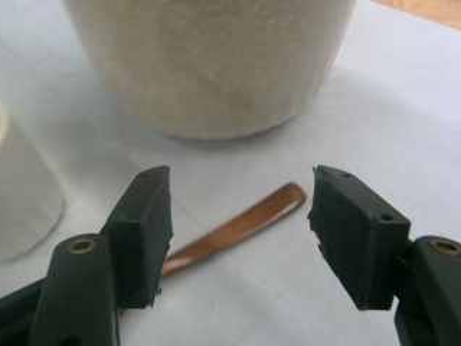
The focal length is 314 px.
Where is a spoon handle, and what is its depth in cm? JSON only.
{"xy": [248, 219], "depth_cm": 17.8}
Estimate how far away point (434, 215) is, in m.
0.178
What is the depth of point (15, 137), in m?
0.144
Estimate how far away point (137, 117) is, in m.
0.204
